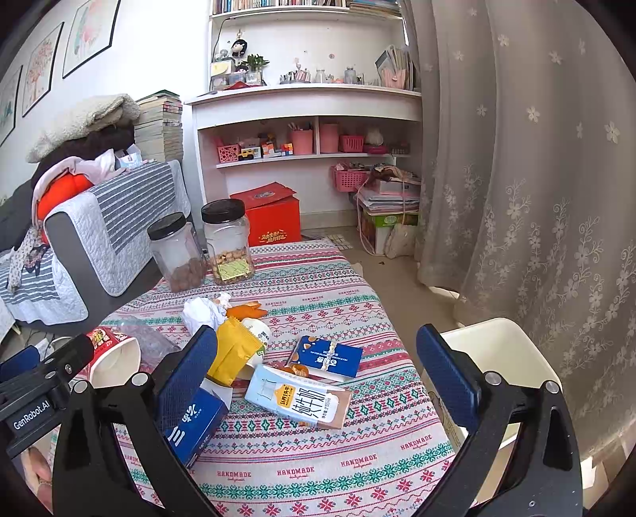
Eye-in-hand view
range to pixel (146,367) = 31 centimetres.
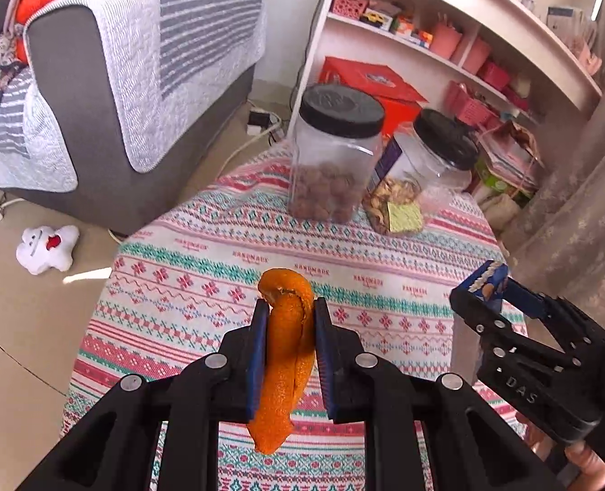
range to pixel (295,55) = 91 centimetres.
